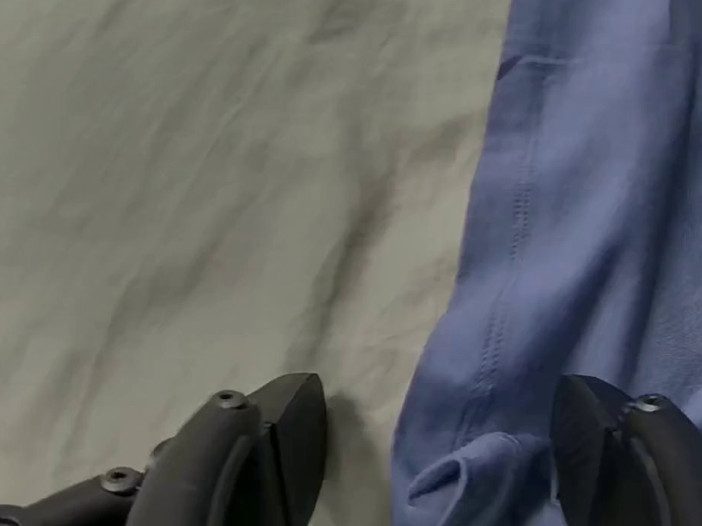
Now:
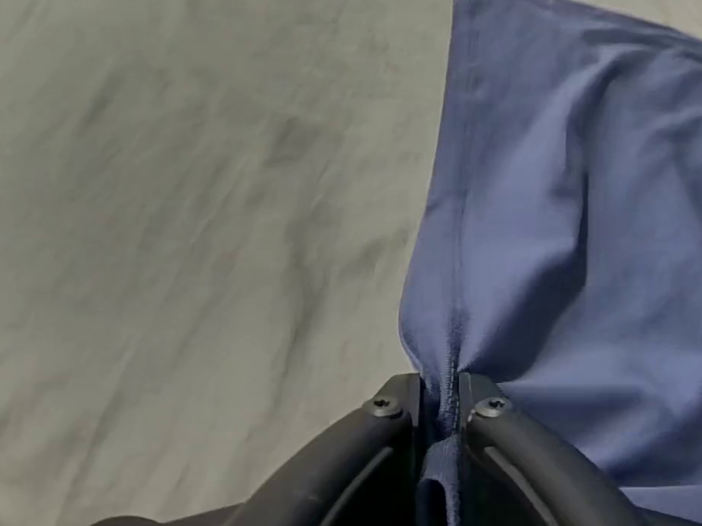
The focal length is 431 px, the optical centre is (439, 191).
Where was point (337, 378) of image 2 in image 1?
[409, 299]
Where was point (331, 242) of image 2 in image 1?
[396, 122]
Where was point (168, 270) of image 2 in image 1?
[186, 169]
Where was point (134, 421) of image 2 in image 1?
[137, 365]
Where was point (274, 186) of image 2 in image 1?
[321, 62]
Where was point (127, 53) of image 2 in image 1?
out of view
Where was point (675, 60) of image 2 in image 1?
out of view
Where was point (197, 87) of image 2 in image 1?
out of view
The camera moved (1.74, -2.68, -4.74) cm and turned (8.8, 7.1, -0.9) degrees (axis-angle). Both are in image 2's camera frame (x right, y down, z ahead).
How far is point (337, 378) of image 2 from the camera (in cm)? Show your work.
Match in image 1: (409, 299)
Lens distortion: too large to triangulate
Depth: about 16.5 cm
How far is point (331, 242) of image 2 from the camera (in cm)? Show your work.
Match in image 1: (396, 122)
Lens distortion: small
Corrected for the turn = (396, 122) rotated by (-8.8, -7.1, 0.9) degrees = (343, 187)
Parallax in y = 187 - 242 = -55 px
Pixels from centre = 187 - 191 = -4 px
Depth = (focal length * move down - pixels from centre * move ahead) / parallax = (431 * (-2.68) - (-4) * (-4.74)) / (-55) = (-1155.08 - 18.96) / (-55) = -1174.04 / (-55) = 21.3 cm
